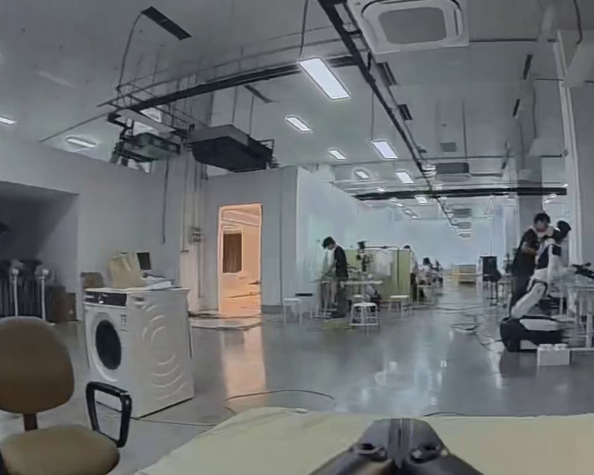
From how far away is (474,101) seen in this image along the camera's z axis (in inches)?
302.86

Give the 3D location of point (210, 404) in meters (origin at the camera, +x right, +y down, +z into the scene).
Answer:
(-0.690, 1.195, 2.717)

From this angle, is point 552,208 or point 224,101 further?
point 224,101

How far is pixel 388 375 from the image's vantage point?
3.372m

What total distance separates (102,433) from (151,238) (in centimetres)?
715.2

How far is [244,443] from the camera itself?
1056 mm

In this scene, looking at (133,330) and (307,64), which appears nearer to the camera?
(133,330)

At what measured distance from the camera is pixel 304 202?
754.5cm

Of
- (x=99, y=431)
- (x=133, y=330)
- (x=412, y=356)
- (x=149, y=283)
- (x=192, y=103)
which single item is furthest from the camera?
(x=192, y=103)

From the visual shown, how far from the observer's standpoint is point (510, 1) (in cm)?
473.7

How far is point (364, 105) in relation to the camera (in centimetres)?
771.8

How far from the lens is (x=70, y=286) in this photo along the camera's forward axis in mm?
6675

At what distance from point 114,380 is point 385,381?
7.173 feet

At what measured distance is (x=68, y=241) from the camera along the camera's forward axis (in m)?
6.729

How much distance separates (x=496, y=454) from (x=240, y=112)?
8.071 m

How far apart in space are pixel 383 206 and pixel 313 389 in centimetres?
535.3

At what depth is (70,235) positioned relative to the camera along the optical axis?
671.4 centimetres

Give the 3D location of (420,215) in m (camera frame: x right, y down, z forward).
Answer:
(2.459, -0.469, 7.594)

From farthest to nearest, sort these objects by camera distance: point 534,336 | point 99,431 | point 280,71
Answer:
point 280,71, point 534,336, point 99,431

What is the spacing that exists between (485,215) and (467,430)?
6956 millimetres

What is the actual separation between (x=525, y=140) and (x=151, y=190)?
798.1cm

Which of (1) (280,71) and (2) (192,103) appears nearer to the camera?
(1) (280,71)

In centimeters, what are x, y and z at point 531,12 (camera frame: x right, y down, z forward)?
(348.9, -377.0, 484.8)
